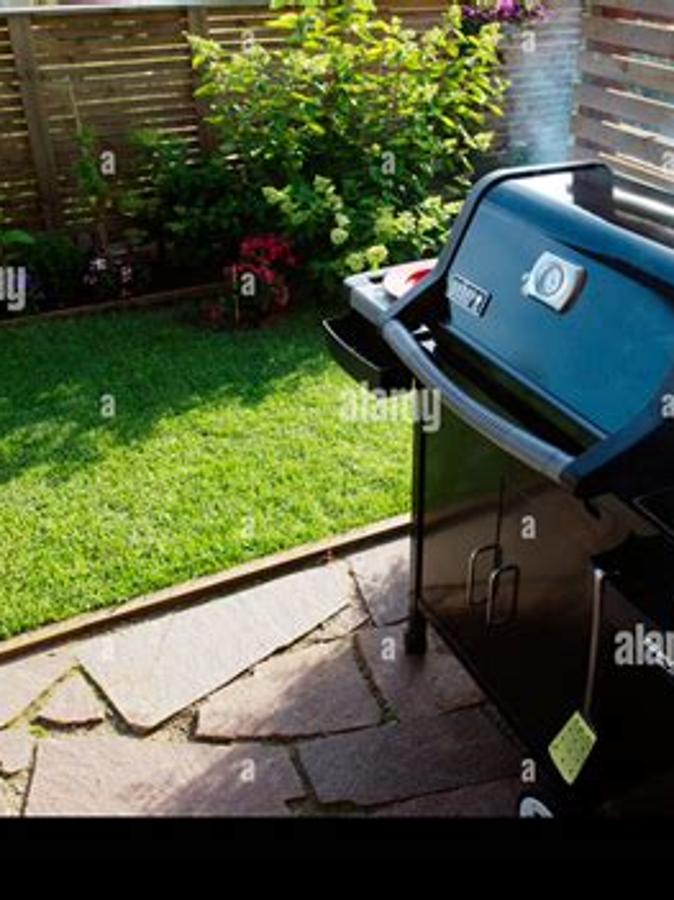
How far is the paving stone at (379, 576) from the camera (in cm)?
345.0
